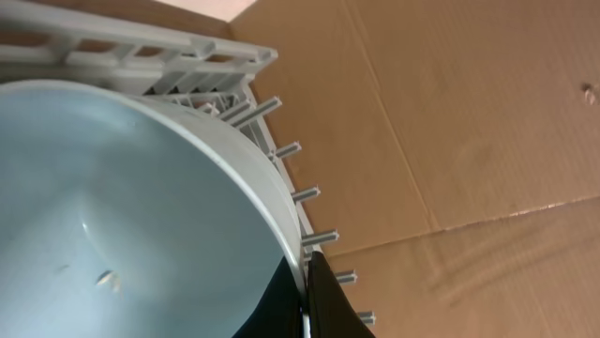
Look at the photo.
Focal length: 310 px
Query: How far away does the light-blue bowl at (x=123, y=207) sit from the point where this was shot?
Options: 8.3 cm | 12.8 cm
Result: 12.8 cm
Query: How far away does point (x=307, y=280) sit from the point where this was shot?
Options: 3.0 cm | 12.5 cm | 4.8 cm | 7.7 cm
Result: 7.7 cm
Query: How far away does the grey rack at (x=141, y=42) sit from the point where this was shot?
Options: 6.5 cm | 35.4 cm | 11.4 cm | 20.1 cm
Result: 20.1 cm
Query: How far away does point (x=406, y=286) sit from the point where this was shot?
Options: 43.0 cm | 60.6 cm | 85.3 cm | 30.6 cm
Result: 43.0 cm
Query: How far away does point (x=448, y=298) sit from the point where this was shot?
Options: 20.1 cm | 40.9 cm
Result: 40.9 cm
